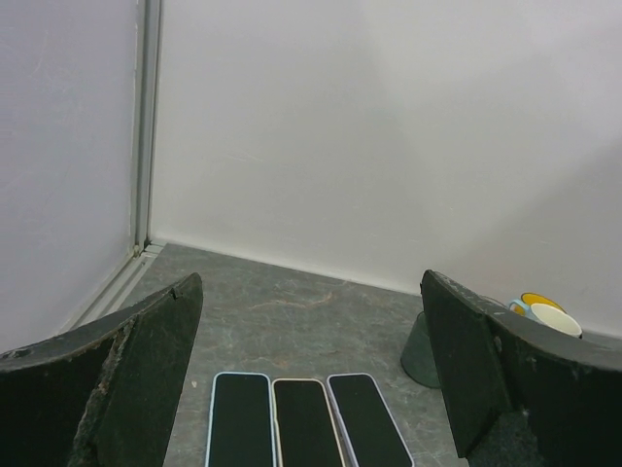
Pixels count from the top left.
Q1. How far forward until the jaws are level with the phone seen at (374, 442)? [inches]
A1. 0.8

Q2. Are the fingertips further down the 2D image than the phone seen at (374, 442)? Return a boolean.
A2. false

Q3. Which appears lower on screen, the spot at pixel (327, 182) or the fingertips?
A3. the fingertips

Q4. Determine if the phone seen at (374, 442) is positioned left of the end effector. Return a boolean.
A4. false

